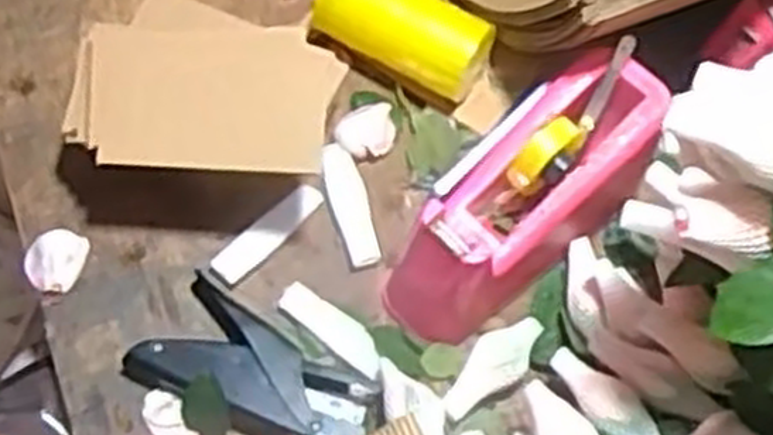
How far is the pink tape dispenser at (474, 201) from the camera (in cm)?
68.8
